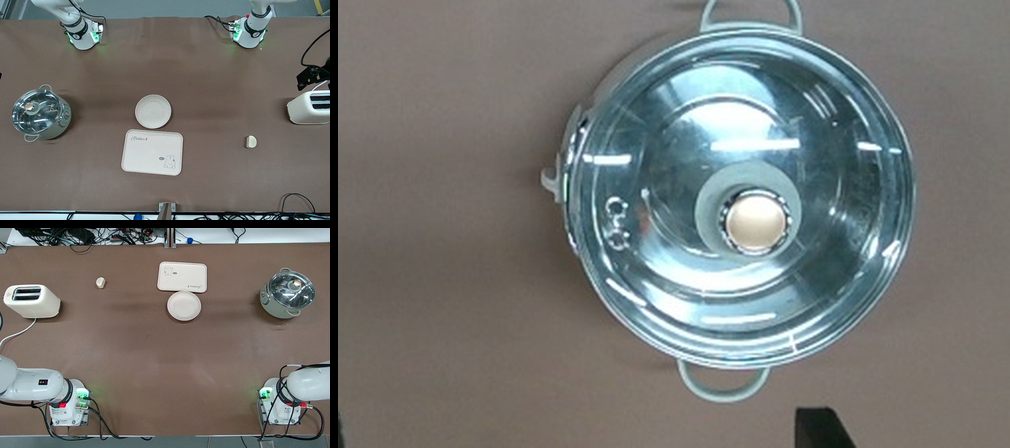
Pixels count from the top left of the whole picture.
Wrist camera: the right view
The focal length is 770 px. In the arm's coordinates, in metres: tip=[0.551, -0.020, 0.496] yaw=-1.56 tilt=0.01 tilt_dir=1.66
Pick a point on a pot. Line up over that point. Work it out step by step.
Pot: pixel (745, 192)
Spot straight below the gripper: (608, 160)
Gap right in the picture ≈ 0.088 m
Gap up in the picture ≈ -0.009 m
Picture right, in the arm's axes = (cos(yaw), sin(yaw)) = (cos(-1.56), sin(-1.56)) = (0.011, -1.000)
Picture up, in the arm's axes = (-sin(yaw), cos(yaw)) = (1.000, 0.011)
Move = gap right · picture right + gap up · picture up = 0.088 · (0.011, -1.000) + (-0.009) · (1.000, 0.011) = (-0.008, -0.088) m
Target = tip + move = (0.551, -0.020) + (-0.008, -0.088) = (0.543, -0.108) m
Distance to move = √((-0.008)² + (-0.088)²) = 0.088 m
Lined up to begin with (within 0.02 m)? 0.088 ≥ 0.02, so no
